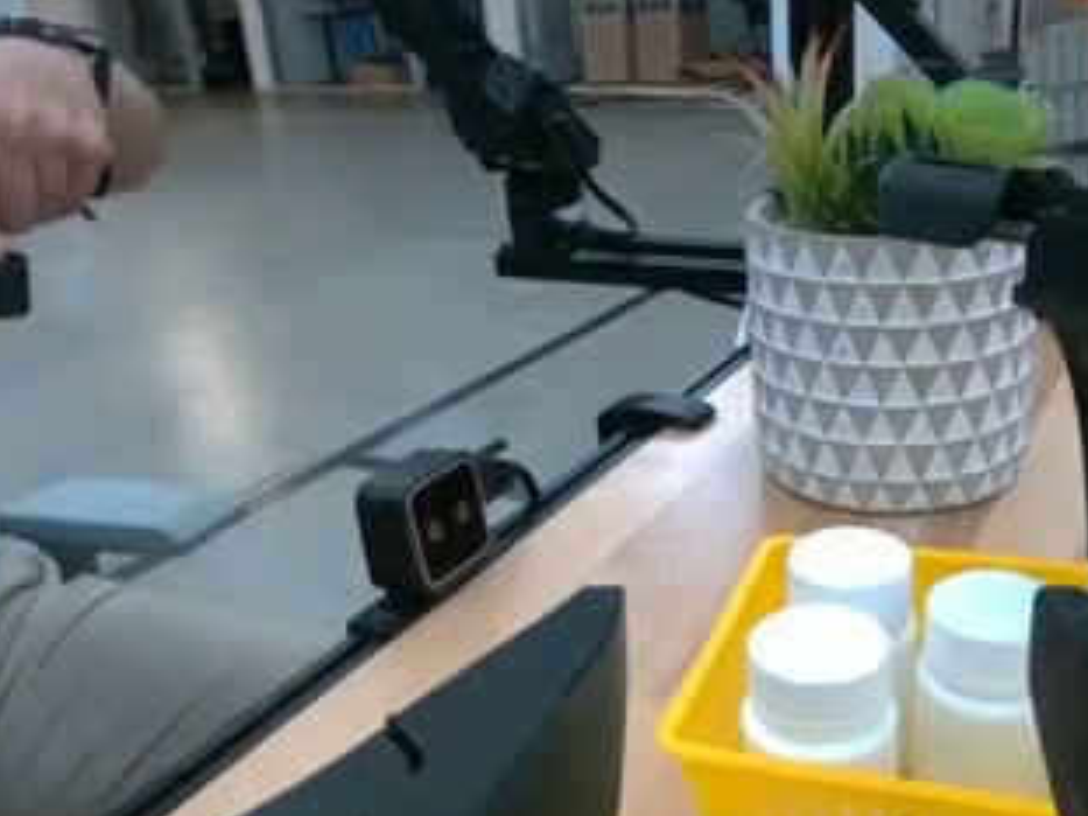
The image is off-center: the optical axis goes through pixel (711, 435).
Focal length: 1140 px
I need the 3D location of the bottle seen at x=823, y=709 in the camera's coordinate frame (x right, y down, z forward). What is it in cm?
(2.6, 6.6, 27.7)

